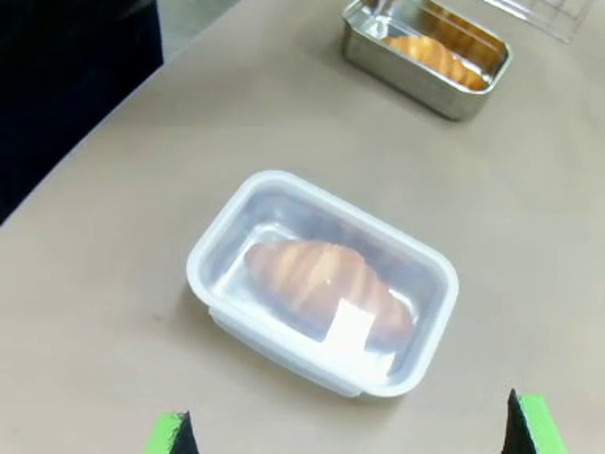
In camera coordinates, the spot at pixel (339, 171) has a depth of 55.3 centimeters.
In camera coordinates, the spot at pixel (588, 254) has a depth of 55.1 centimeters.
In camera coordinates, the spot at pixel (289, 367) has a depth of 44.2 centimeters.
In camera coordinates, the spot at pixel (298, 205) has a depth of 47.6 centimeters.
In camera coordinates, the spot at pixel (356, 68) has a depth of 63.7 centimeters.
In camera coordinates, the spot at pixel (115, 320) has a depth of 43.8 centimeters.
